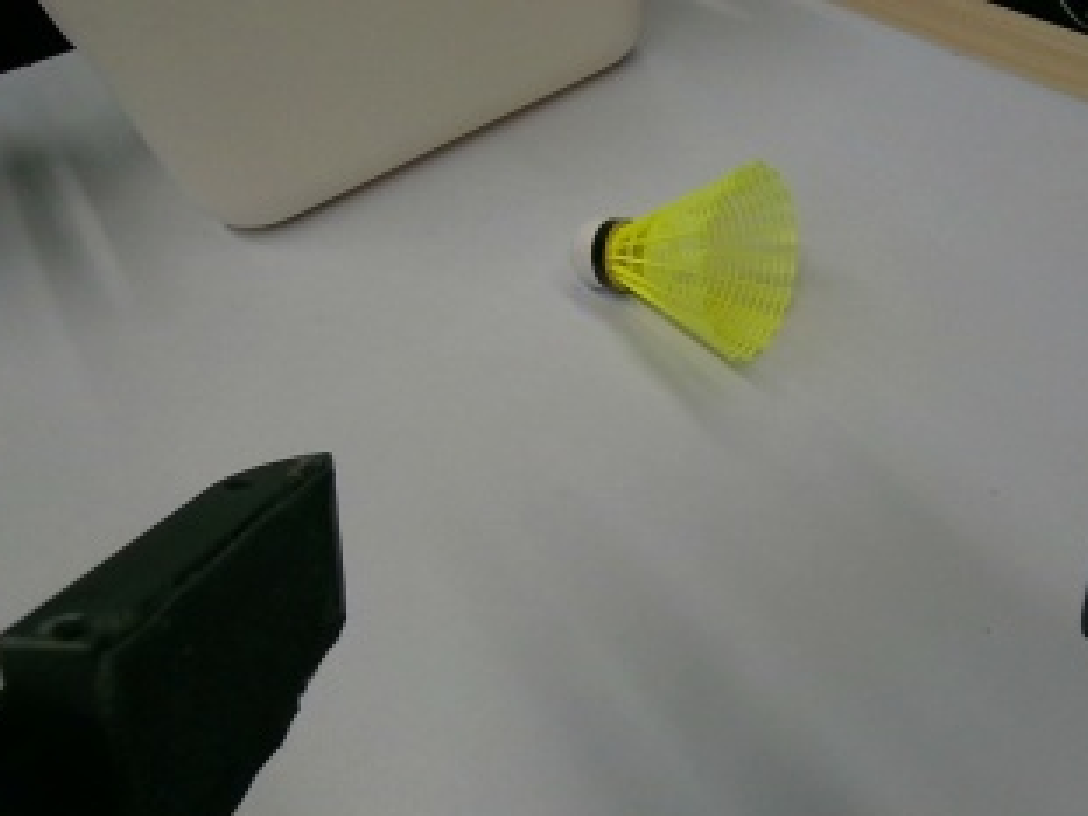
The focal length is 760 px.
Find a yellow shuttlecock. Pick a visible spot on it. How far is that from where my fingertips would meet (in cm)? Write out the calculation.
Where the fingertips would meet: pixel (695, 478), depth ≈ 11.2 cm
Yellow shuttlecock: pixel (701, 257), depth ≈ 23.6 cm
Ahead = object depth − fingertip depth = 23.6 − 11.2 = 12.4 cm
Right of the fingertips ≈ 1.2 cm
Down from the fingertips ≈ -6.0 cm
Straight-line distance = √(ahead² + right² + down²) = √(12.4² + 1.2² + (-6.0)²) = 13.8 cm
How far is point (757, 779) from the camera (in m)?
0.186
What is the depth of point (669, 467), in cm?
24.4
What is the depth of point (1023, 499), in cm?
22.4
